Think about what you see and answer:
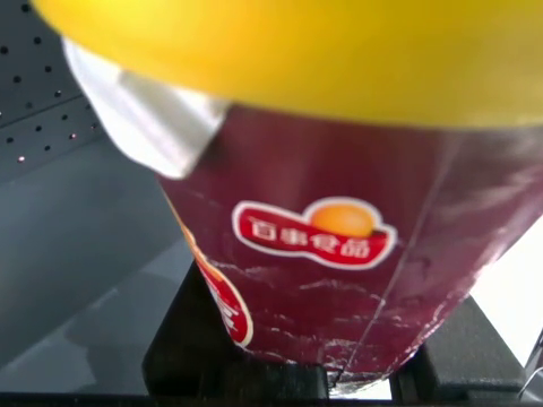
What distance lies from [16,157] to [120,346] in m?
0.205

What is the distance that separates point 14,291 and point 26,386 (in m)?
0.077

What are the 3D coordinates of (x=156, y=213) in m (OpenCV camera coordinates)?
(-0.110, 0.009, 0.366)

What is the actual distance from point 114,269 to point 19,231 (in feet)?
0.297

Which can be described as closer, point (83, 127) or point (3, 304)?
point (3, 304)

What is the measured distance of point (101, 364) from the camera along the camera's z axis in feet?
0.912

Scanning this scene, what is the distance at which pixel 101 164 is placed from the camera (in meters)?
0.389

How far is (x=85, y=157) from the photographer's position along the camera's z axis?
0.390m

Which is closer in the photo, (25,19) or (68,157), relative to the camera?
(25,19)

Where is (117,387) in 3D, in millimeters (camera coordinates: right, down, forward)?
(-110, 132, 270)

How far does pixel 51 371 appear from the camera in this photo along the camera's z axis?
26.9cm

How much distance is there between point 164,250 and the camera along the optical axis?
0.344 meters

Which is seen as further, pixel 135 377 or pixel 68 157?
pixel 68 157

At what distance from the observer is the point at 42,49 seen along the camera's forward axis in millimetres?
315

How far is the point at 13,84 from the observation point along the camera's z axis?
315 millimetres

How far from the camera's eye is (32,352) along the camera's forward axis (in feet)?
0.901

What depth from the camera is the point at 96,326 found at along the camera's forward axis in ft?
0.964

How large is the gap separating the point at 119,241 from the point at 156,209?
1.84 inches

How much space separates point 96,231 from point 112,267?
0.041m

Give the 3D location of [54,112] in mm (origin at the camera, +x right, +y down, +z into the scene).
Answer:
(-201, -85, 356)

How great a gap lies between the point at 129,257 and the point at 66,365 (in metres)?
0.096
